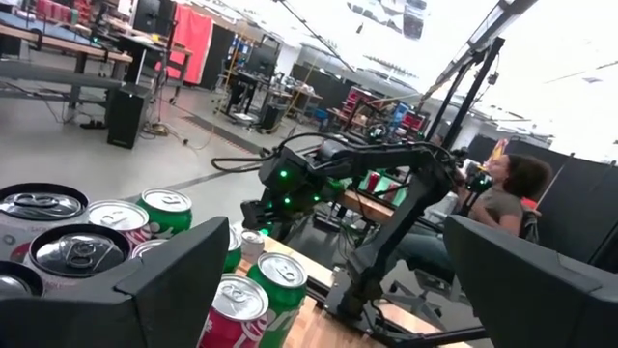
A person faces the camera. To push the green aluminium drink can at (x=277, y=272) toward the dark-topped can at (x=78, y=250), which way should they slide it, their right or left? Return JSON. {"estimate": "right"}
Viewed from the camera, which direction does the dark-topped can at (x=78, y=250) move if it trades places with the green aluminium drink can at (x=277, y=272): left or right? Return JSON. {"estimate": "right"}
If you moved straight from the lens to each object at the same pace, which trip, to the dark-topped can at (x=78, y=250) or the green aluminium drink can at (x=277, y=272), would be slower? Return JSON. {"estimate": "the green aluminium drink can"}
